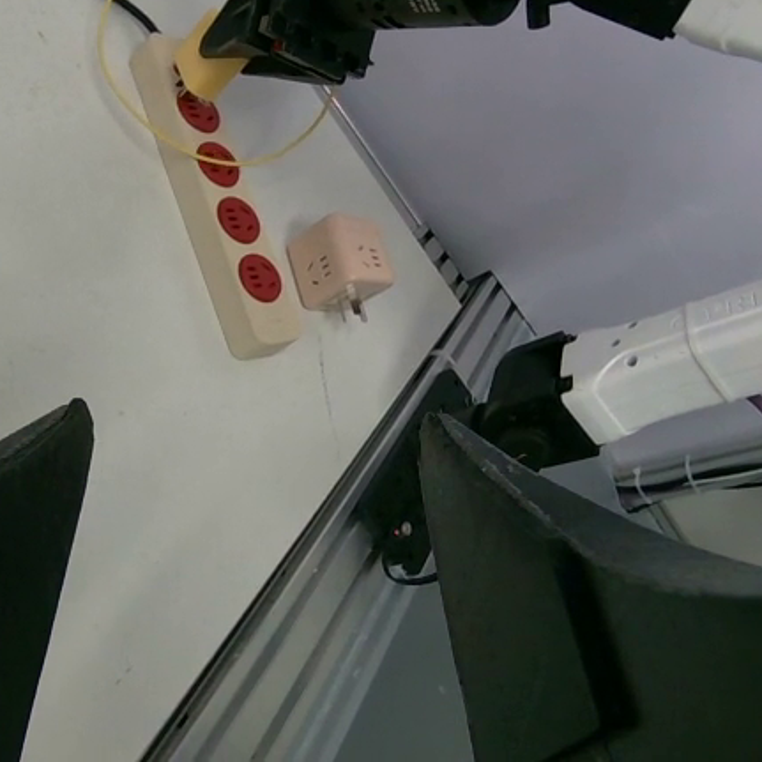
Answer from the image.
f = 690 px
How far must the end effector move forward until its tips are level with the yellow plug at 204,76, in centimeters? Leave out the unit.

36.2

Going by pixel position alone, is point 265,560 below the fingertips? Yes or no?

yes

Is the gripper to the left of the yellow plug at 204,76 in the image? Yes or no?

no

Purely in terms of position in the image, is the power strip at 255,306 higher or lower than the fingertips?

higher

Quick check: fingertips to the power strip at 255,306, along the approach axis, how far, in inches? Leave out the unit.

9.3

